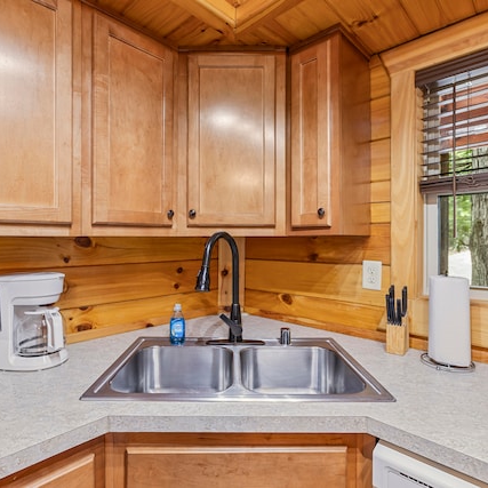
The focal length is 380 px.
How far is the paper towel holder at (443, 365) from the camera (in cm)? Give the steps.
Edge pixels: (420, 358), (475, 368)
Real span ≈ 17.3 cm
Apparent span = √((475 − 420)² + (368 − 358)²) = 56 px
Distance = focal length × real span / apparent span = 380 × 17.3 / 56 = 117.4 cm
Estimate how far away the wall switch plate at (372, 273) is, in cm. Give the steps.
Edge pixels: (372, 260), (372, 290)
Real span ≈ 11.9 cm
Apparent span = 290 − 260 = 30 px
Distance = focal length × real span / apparent span = 380 × 11.9 / 30 = 150.7 cm
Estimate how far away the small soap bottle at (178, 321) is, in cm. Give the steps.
Edge pixels: (177, 303), (177, 344)
Real span ≈ 15.8 cm
Apparent span = 344 − 303 = 41 px
Distance = focal length × real span / apparent span = 380 × 15.8 / 41 = 146.4 cm
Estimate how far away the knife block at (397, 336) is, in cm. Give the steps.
Edge pixels: (404, 317), (404, 355)
Real span ≈ 13.1 cm
Apparent span = 355 − 317 = 38 px
Distance = focal length × real span / apparent span = 380 × 13.1 / 38 = 131.0 cm
